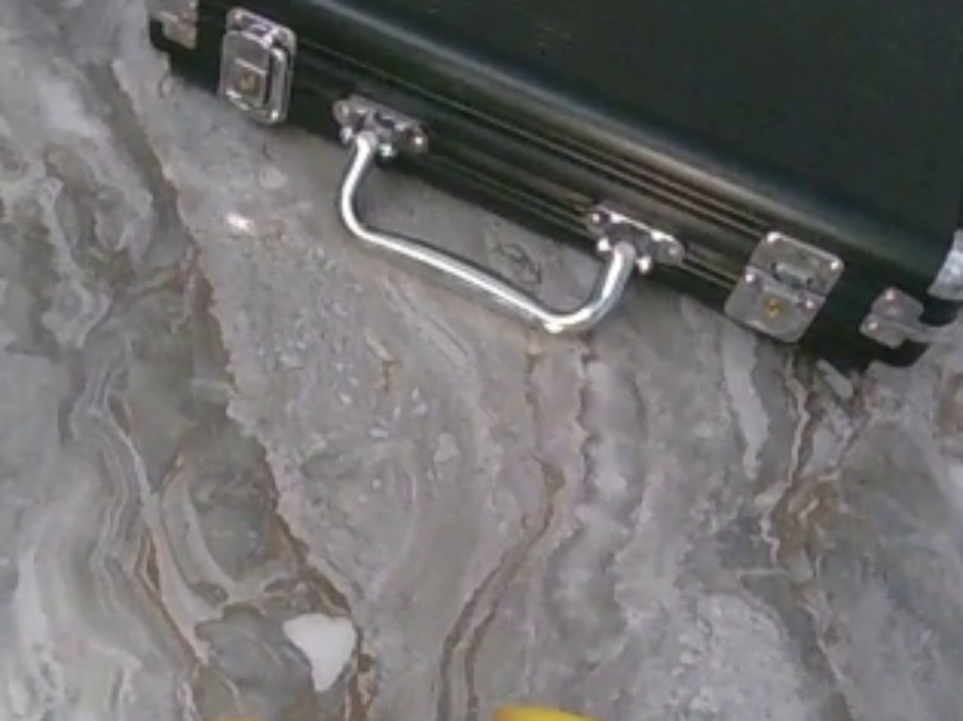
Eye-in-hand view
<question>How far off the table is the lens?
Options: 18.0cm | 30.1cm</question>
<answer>30.1cm</answer>
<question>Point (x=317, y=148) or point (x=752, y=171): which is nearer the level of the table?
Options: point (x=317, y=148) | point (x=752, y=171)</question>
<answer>point (x=317, y=148)</answer>
